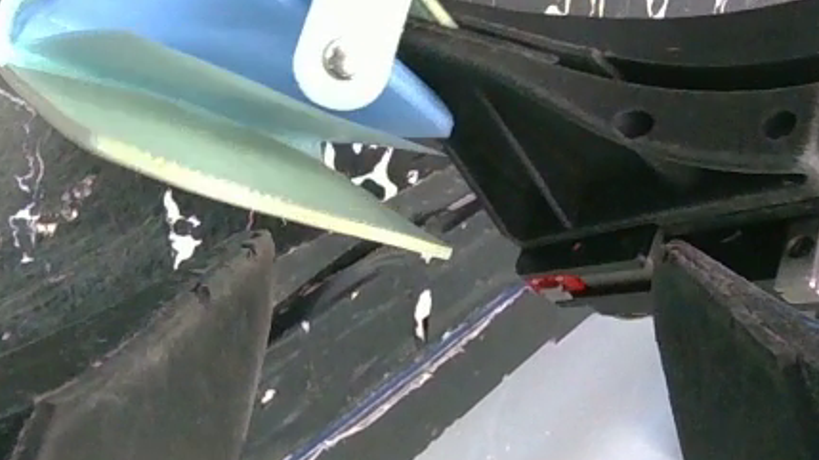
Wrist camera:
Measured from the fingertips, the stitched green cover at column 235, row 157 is 2.5 inches away.
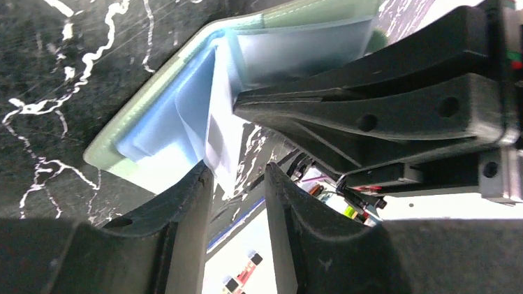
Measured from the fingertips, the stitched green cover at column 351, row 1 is 3.7 inches away.
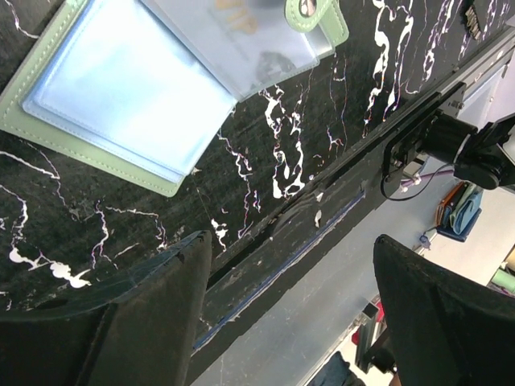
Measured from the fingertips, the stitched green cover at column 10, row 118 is 5.0 inches away.
